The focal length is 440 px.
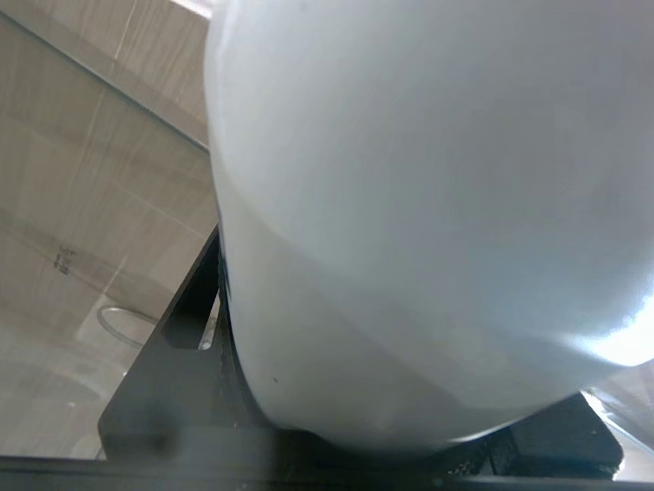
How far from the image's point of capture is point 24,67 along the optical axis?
58.1 centimetres

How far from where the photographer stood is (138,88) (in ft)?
2.04

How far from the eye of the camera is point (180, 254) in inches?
38.25

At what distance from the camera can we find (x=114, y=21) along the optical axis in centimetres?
54.3

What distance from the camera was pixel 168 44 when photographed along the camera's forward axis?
56.4 cm

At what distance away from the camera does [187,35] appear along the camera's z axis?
21.73 inches

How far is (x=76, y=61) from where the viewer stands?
585 mm

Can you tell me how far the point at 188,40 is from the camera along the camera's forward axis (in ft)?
1.82

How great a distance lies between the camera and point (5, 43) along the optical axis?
21.84 inches
